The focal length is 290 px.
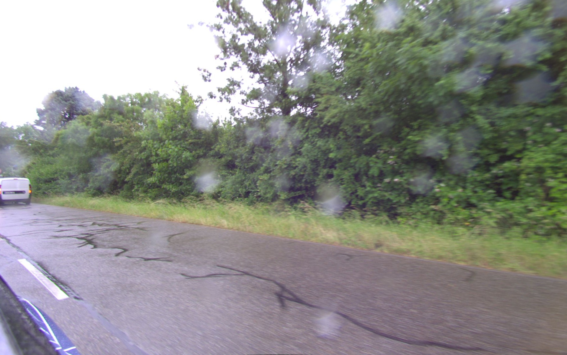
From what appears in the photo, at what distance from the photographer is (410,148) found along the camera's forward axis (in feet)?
27.7

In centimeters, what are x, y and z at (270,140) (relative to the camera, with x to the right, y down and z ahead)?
(-36, -151, 1297)

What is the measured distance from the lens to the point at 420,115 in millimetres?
8010

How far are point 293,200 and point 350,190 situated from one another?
2.73 m

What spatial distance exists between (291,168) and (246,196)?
314cm

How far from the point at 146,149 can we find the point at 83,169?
24.1 feet

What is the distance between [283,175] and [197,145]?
7378 mm

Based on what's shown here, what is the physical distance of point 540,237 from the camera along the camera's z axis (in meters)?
5.94

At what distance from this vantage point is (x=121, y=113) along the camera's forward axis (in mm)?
19575

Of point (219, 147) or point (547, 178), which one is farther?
point (219, 147)

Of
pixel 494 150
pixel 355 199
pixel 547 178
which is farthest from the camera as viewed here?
pixel 355 199

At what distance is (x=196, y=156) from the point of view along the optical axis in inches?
607

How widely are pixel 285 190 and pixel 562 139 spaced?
753cm

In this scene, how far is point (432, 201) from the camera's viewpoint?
801cm

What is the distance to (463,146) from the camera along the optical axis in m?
6.83

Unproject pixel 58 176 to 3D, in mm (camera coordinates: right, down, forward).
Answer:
(-16247, -20, 21649)

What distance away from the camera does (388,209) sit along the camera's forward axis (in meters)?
8.76

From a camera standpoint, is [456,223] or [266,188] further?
[266,188]

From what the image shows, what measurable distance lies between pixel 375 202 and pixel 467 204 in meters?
2.90

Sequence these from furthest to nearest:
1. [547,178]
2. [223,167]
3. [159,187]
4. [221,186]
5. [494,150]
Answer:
1. [159,187]
2. [223,167]
3. [221,186]
4. [494,150]
5. [547,178]

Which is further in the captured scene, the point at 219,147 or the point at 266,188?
the point at 219,147

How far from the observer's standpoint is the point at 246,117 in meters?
13.6

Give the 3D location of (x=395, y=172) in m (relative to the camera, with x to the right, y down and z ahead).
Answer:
(3.35, -0.10, 8.48)
